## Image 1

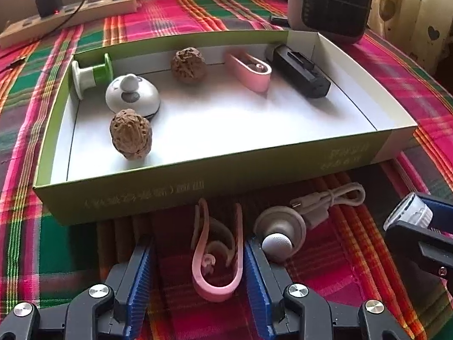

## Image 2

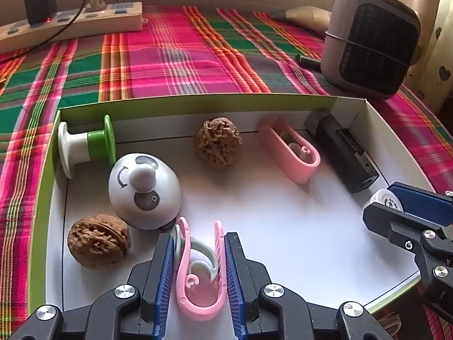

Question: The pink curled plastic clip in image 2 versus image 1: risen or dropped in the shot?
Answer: dropped

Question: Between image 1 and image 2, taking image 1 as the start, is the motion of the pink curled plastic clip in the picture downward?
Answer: yes

